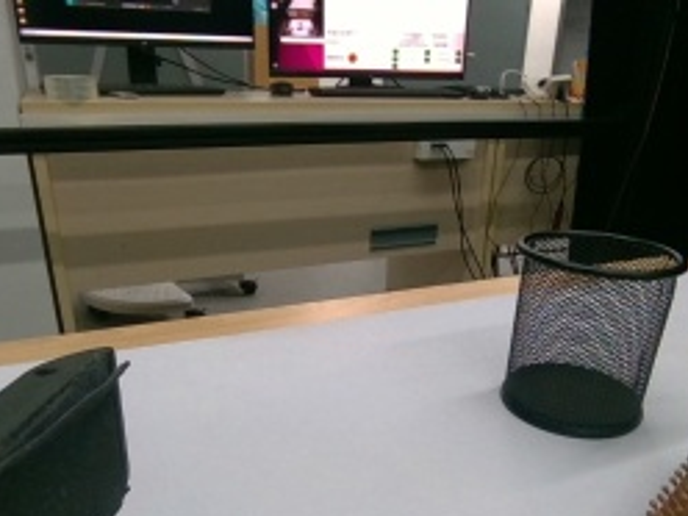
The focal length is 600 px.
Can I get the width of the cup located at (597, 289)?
It's about 76 mm across.
